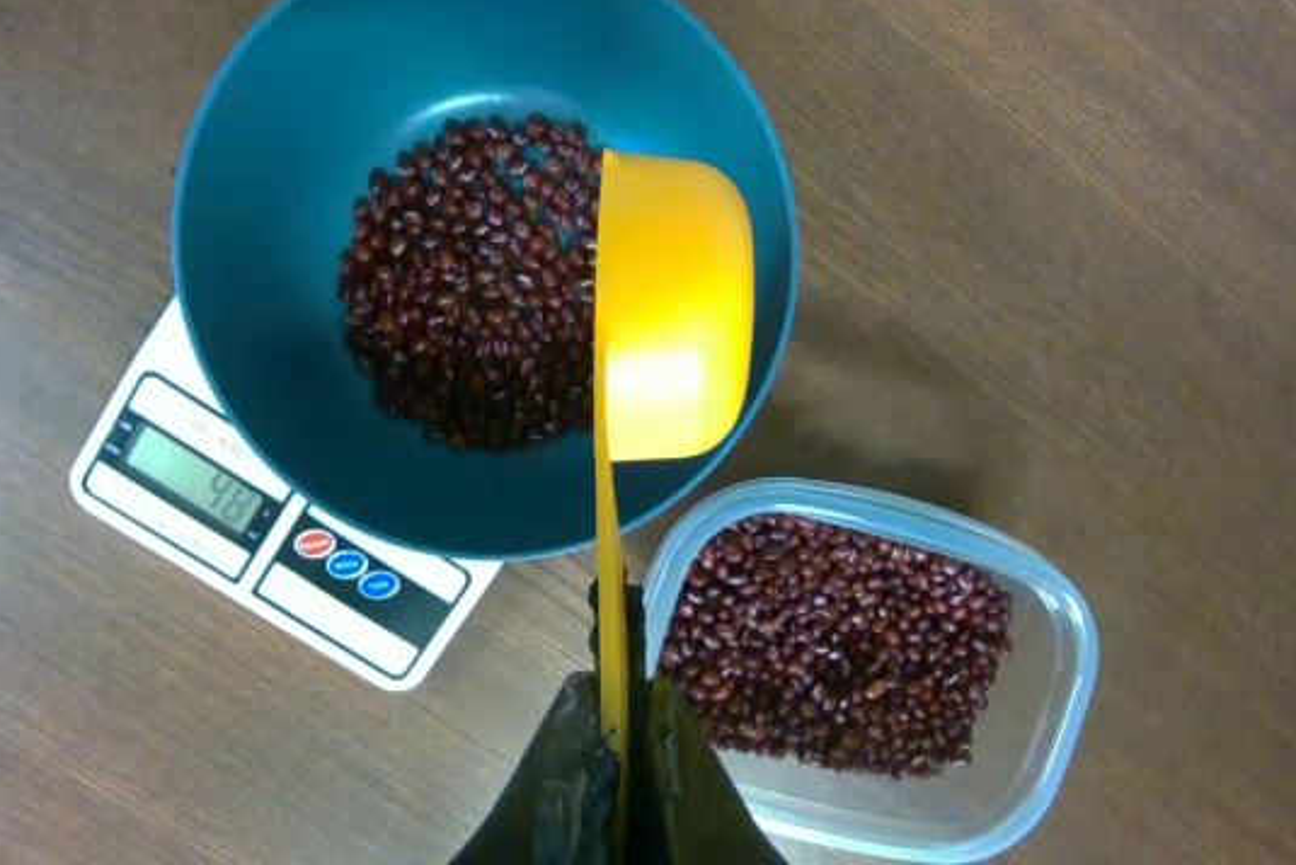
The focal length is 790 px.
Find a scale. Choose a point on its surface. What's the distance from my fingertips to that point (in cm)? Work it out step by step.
Where the fingertips would meet: at (630, 717), depth: about 9.5 cm
Scale: at (374, 599), depth: about 30.2 cm
Ahead = object depth - fingertip depth = 30.2 - 9.5 = 20.7 cm
Right of the fingertips: about -9.9 cm
Down from the fingertips: about 3.1 cm
Distance = sqrt(ahead^2 + right^2 + down^2) = sqrt(20.7^2 + (-9.9)^2 + 3.1^2) = 23.2 cm
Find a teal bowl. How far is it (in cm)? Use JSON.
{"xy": [357, 66], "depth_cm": 23.3}
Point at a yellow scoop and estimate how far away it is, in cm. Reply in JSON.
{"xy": [674, 226], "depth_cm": 13.7}
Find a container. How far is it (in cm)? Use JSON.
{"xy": [948, 817], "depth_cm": 28.4}
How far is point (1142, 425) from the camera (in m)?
0.343
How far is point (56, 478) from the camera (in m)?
0.305
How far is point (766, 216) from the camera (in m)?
0.228
